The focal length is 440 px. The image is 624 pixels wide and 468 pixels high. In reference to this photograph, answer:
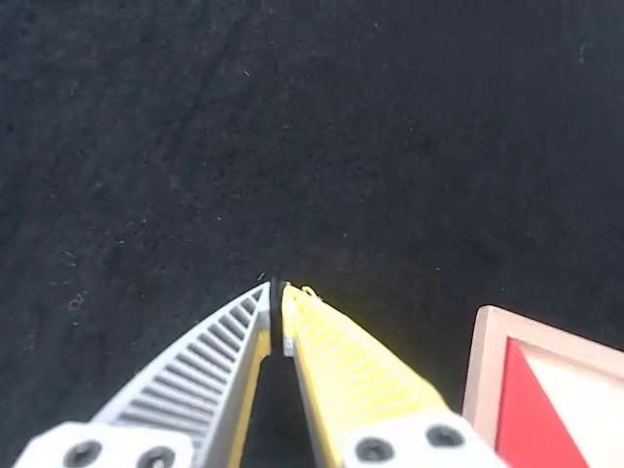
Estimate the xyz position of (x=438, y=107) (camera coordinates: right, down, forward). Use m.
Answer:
(0.069, -0.061, 0.225)

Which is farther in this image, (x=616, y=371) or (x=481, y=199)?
(x=481, y=199)

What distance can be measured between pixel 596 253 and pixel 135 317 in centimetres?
21.3

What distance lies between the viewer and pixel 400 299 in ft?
0.613

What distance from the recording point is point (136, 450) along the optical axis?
0.069 m

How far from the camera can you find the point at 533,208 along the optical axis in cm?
21.7

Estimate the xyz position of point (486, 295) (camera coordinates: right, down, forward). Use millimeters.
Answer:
(81, 30, 196)

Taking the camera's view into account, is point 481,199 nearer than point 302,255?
No

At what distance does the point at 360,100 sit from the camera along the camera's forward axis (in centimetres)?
21.6

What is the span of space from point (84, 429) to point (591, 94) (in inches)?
11.47

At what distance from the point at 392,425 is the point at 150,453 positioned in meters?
0.040

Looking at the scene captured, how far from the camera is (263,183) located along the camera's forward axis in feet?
0.626

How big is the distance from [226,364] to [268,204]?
9.8 cm

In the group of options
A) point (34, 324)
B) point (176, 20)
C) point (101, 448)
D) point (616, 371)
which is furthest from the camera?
point (176, 20)

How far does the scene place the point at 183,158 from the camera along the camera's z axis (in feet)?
0.614

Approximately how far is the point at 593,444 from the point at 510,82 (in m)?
0.178

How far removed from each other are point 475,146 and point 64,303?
0.195 metres

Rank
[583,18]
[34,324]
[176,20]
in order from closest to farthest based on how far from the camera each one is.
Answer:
[34,324]
[176,20]
[583,18]

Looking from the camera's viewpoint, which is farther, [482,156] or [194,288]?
[482,156]

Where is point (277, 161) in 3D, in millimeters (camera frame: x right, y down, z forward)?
(-11, -30, 196)

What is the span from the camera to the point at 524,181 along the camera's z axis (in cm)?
22.1

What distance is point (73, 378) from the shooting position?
151 millimetres

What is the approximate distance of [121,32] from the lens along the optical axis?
201mm
